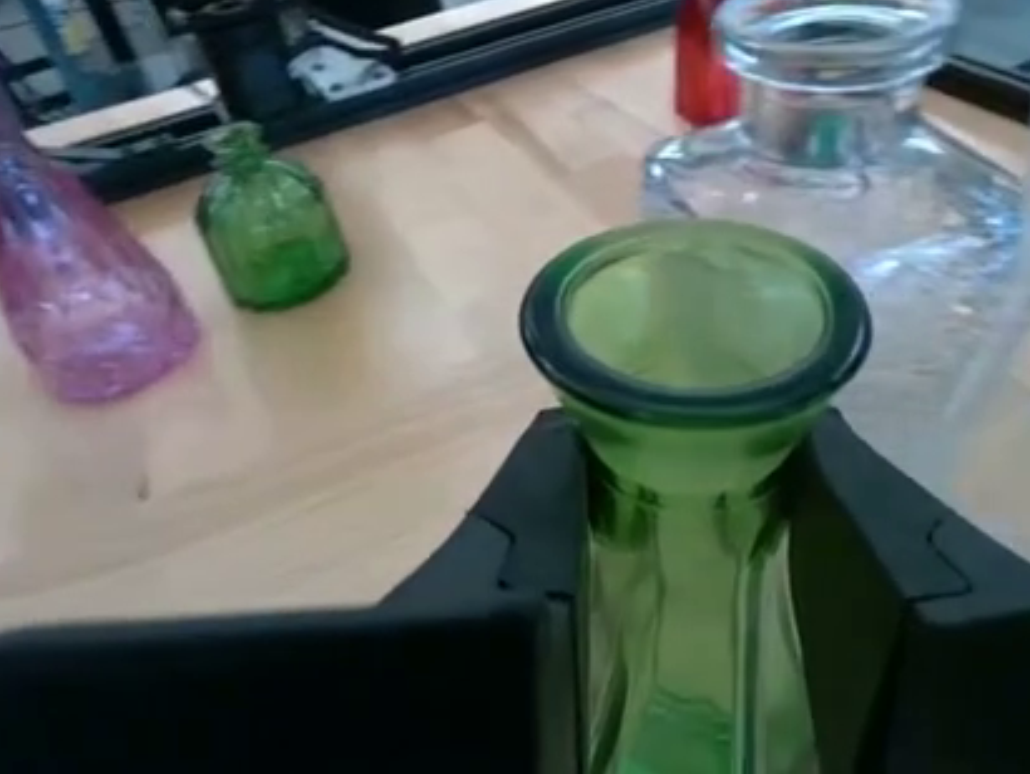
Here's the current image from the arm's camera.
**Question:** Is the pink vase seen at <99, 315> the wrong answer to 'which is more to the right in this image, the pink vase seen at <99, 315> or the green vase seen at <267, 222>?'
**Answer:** Yes.

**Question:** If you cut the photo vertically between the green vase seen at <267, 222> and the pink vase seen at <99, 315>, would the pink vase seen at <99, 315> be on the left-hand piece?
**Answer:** Yes.

